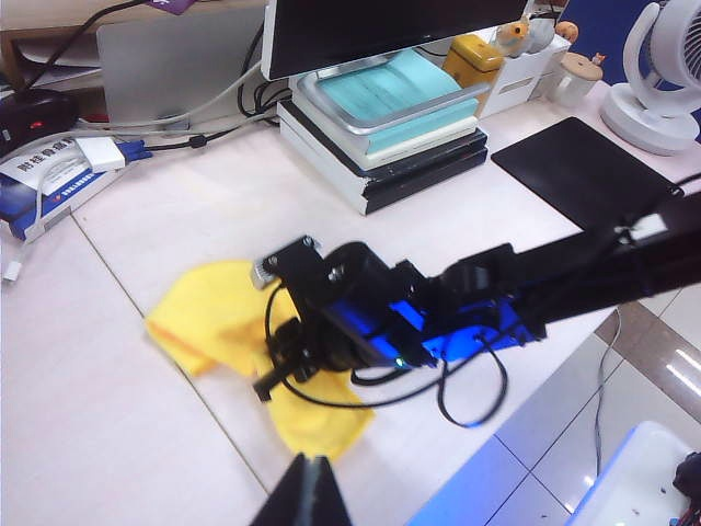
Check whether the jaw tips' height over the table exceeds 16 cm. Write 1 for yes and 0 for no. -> 1
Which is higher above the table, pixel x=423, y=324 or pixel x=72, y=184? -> pixel x=423, y=324
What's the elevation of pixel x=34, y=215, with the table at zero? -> about 2.2 cm
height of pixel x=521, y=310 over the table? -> about 23.7 cm
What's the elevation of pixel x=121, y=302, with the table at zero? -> about 0.0 cm
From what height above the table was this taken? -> about 47.7 cm
